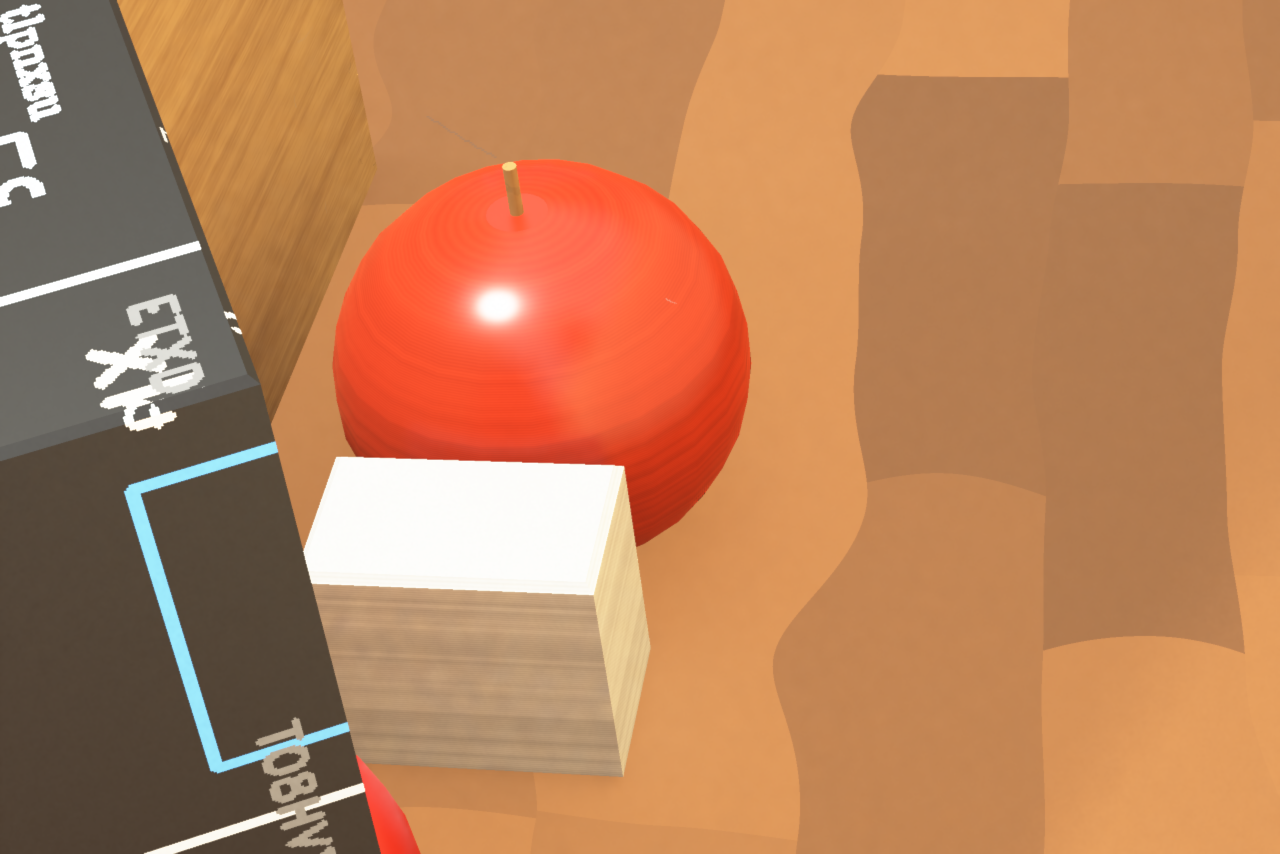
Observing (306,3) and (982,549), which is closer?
(982,549)

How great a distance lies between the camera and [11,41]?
0.275m

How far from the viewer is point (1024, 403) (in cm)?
55.3

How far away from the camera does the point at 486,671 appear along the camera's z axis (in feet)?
1.563

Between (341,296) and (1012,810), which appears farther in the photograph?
(341,296)

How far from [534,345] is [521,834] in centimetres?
8.5

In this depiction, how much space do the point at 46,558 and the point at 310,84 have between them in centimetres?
36.1

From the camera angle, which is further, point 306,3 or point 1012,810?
point 306,3

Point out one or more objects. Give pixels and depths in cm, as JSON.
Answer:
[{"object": "block", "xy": [482, 612], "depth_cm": 46.7}]

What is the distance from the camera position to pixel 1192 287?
57.4cm

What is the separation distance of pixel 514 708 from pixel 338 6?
0.190m

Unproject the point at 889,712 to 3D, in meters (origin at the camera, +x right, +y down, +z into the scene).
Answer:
(0.044, 0.051, 0.496)

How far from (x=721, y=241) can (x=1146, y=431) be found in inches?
4.25

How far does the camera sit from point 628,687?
0.492 metres

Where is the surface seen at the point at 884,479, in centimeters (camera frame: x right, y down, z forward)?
(4.7, 1.0, 54.1)

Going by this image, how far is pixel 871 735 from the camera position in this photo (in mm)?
493

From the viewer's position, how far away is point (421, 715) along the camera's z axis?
48.7cm

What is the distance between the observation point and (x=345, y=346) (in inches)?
19.91
